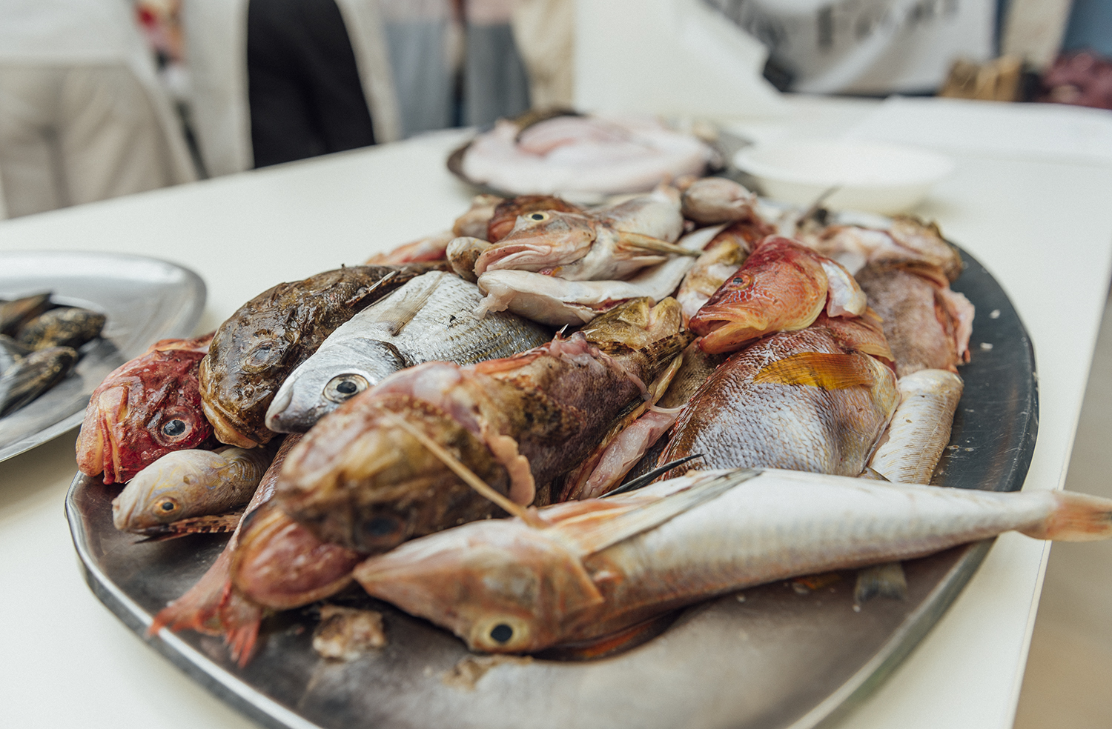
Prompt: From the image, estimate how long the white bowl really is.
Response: 25.1 cm

